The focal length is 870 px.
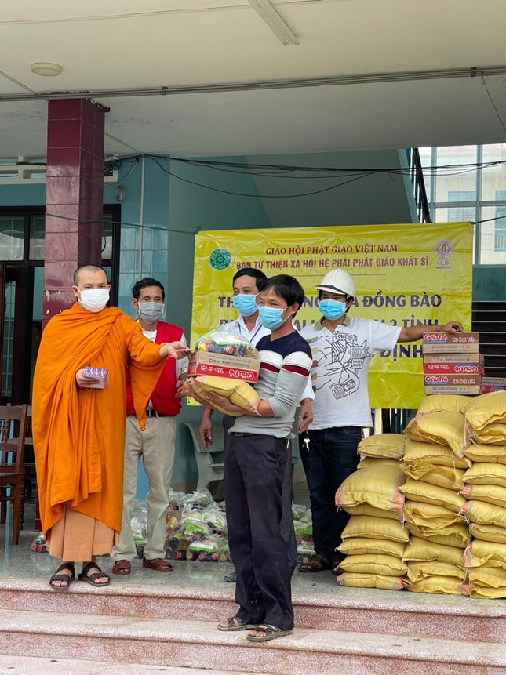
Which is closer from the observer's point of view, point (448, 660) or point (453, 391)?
point (448, 660)

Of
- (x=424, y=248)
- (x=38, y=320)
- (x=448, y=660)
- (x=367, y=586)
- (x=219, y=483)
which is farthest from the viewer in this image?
(x=38, y=320)

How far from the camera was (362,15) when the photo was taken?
4.54m

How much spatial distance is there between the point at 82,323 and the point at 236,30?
1.82 metres

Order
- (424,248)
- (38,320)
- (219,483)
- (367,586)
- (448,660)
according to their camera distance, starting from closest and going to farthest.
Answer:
(448,660) < (367,586) < (424,248) < (219,483) < (38,320)

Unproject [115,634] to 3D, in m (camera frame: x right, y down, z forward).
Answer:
(-0.61, 1.33, 3.90)

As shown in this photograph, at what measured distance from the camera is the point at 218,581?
14.5 feet

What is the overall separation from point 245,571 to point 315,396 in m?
1.21

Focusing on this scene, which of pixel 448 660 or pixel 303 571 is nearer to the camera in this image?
pixel 448 660

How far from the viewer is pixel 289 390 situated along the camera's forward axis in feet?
11.8

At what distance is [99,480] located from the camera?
4.26 m

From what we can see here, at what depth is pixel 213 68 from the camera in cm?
537

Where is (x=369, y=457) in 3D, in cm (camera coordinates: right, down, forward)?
(61, 63, 456)

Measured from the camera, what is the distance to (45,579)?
4.42 m

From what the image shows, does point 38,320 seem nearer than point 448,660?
No

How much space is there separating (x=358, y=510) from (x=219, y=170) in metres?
4.72

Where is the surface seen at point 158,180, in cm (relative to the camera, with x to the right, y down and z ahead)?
(-78, -131, 727)

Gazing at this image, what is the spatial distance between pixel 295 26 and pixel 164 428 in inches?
90.1

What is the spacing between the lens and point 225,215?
8.58 meters

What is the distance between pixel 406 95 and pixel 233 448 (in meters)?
3.11

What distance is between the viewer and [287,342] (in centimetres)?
376

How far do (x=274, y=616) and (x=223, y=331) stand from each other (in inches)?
48.6

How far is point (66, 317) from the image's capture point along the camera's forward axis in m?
4.41
